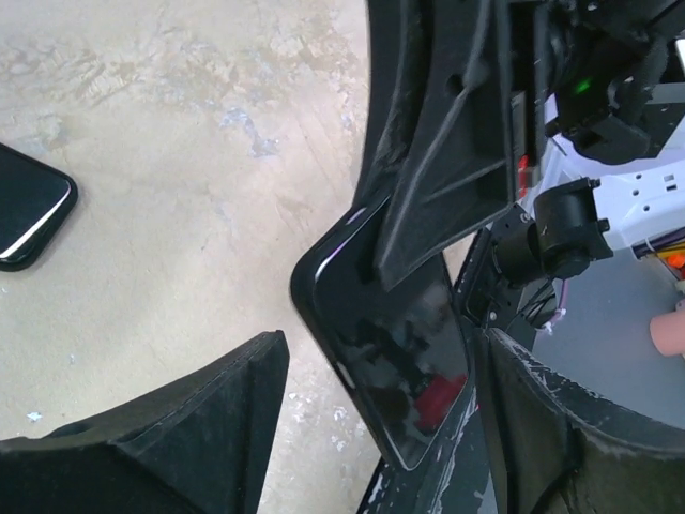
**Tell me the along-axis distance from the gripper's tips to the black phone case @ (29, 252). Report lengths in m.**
0.118 meters

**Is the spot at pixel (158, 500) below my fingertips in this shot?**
Yes

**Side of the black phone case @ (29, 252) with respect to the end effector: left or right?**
Left

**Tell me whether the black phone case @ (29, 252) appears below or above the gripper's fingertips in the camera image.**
Above

